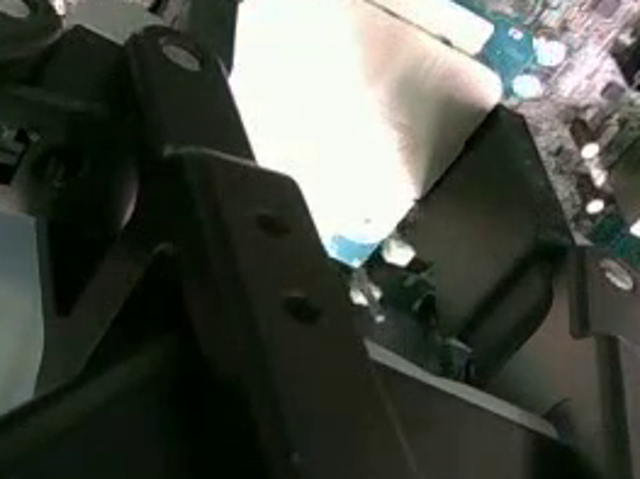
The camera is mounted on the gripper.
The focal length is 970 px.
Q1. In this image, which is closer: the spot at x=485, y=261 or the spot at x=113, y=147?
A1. the spot at x=113, y=147

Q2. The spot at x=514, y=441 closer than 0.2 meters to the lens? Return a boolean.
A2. true

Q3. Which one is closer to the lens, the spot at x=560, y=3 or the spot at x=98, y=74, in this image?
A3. the spot at x=98, y=74

